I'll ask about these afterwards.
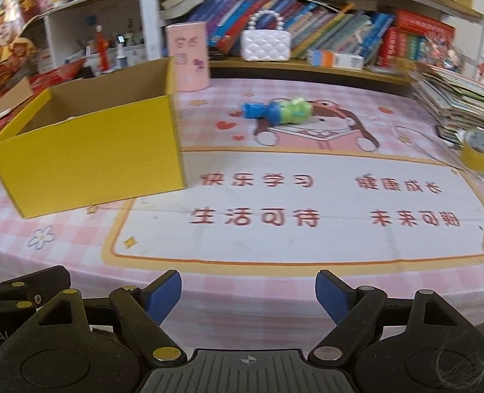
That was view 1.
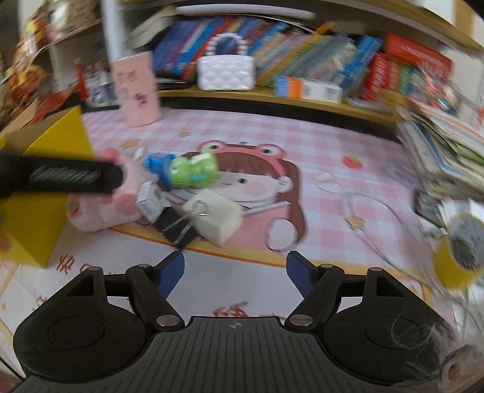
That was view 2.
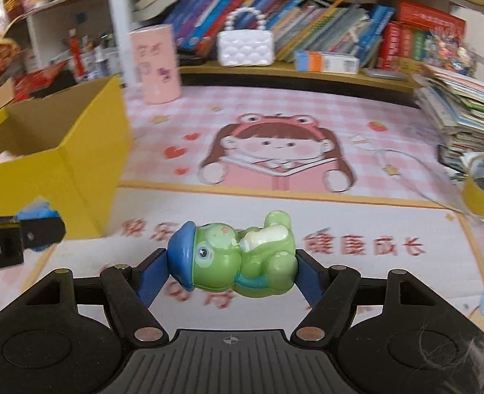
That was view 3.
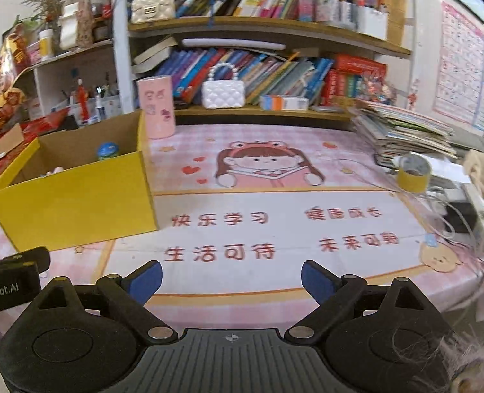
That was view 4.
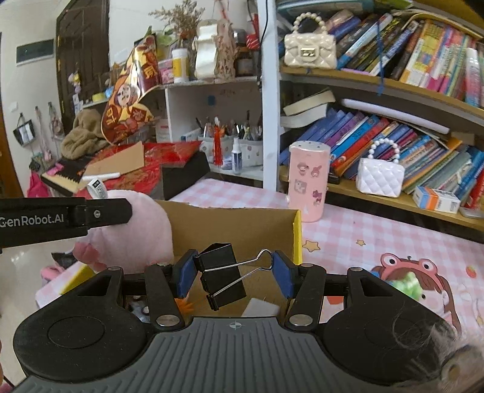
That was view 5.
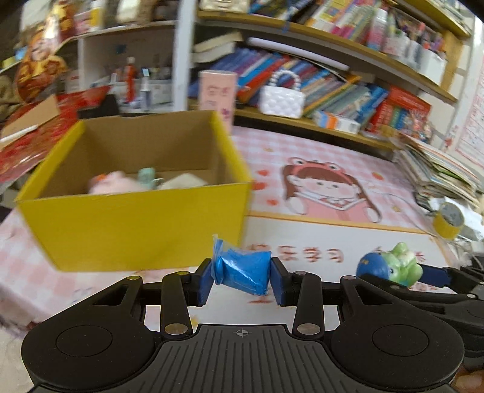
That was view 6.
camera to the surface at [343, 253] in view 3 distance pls approximately 25.7 cm
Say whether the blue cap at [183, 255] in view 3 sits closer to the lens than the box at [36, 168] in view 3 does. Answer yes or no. yes
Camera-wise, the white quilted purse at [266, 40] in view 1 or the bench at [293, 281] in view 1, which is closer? the bench
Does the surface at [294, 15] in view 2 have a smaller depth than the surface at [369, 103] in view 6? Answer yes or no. yes
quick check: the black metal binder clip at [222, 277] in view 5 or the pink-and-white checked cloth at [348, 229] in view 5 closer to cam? the black metal binder clip
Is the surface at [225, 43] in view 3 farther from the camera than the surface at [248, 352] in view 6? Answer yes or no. yes
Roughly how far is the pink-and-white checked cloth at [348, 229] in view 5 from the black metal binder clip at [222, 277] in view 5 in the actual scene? approximately 40.3 cm
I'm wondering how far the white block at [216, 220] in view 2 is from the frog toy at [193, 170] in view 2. approximately 8.3 cm
